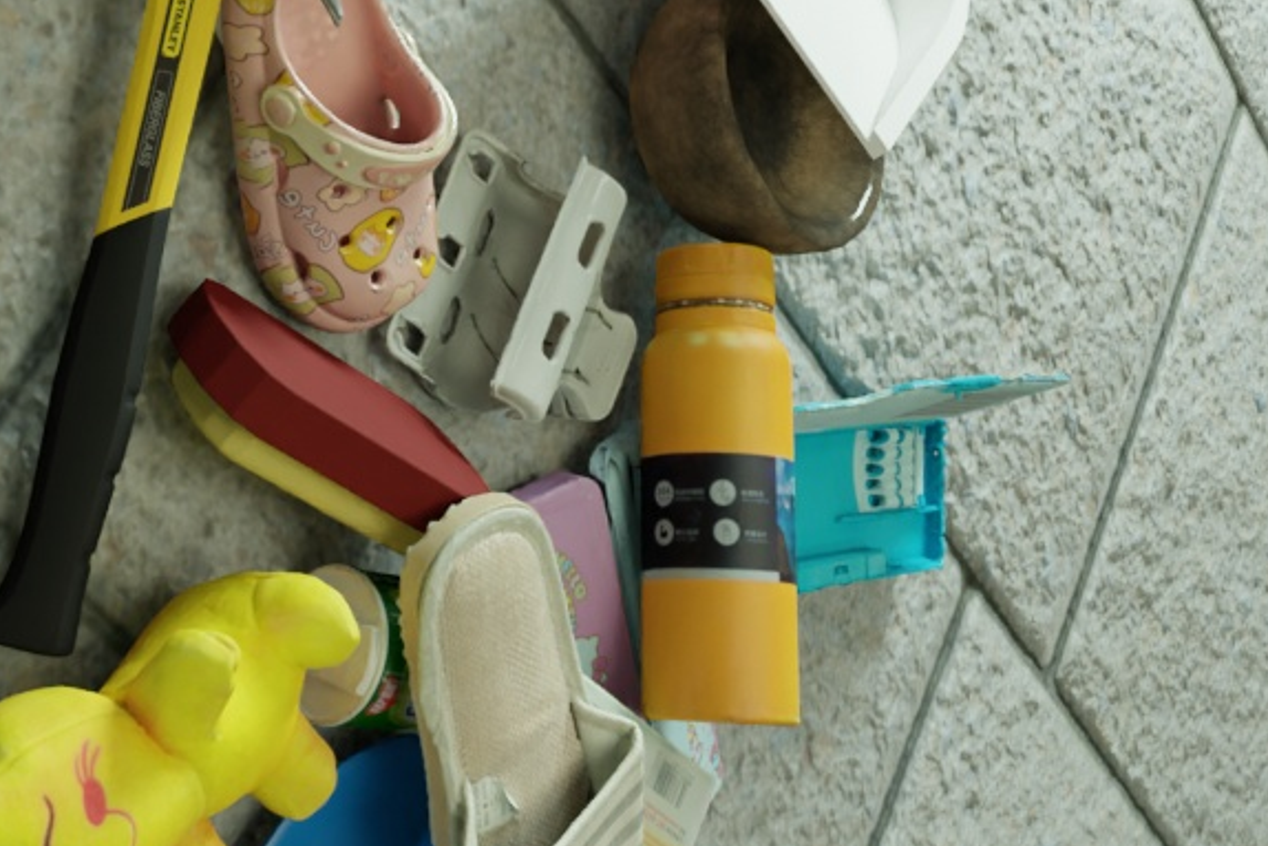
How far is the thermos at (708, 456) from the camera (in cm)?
101.4
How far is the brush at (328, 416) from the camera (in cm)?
85.9
